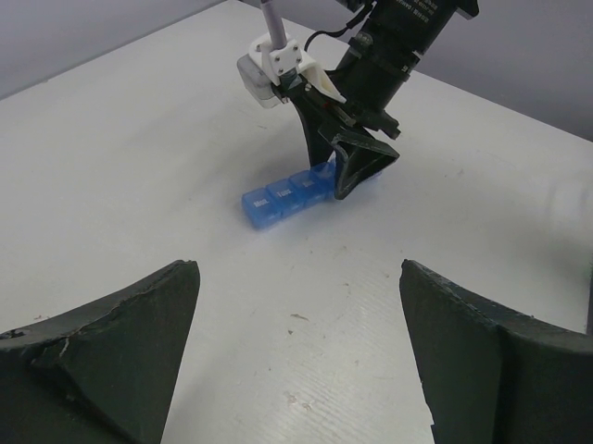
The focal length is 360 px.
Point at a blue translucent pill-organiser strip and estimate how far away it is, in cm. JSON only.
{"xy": [271, 203], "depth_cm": 36.7}
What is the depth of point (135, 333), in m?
0.095
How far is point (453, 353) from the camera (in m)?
0.096
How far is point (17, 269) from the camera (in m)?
0.319
